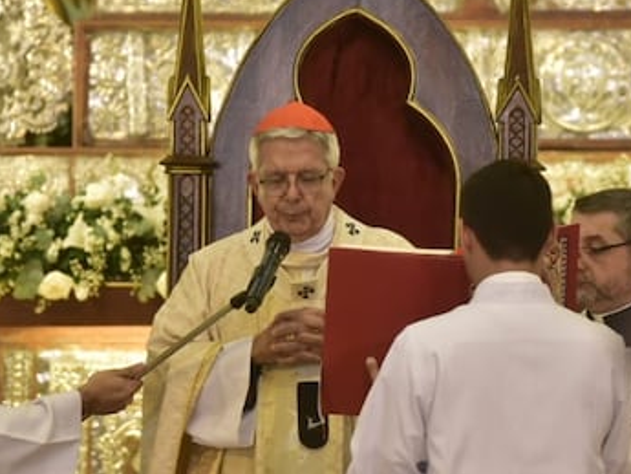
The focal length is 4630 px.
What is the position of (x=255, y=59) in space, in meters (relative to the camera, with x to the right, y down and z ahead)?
(-0.17, -0.50, 13.13)

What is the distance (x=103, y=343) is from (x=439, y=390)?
649 centimetres

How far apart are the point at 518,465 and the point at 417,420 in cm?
24

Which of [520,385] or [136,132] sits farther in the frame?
[136,132]

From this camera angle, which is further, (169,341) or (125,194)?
(125,194)

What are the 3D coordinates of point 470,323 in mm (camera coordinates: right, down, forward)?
(324, 179, 9655)

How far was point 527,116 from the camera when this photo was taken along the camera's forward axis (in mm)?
12751

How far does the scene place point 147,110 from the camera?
17059 millimetres

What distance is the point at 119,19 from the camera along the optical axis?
17.2 meters

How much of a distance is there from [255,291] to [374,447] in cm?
124

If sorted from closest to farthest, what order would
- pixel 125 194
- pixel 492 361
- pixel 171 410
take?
1. pixel 492 361
2. pixel 171 410
3. pixel 125 194

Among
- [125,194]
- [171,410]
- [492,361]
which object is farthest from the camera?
[125,194]

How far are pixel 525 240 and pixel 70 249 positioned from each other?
5892 millimetres

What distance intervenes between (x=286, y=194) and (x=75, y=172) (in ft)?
16.6

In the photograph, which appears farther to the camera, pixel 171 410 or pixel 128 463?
pixel 128 463

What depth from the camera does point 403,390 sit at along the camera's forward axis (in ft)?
31.8

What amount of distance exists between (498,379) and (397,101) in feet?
12.1

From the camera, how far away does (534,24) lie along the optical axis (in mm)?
16851

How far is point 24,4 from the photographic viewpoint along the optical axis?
57.0 feet

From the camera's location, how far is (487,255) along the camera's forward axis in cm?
981

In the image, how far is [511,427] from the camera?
9.57 m

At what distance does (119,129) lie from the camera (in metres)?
17.1

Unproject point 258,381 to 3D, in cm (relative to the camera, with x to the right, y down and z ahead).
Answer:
(-15, 37, 1191)
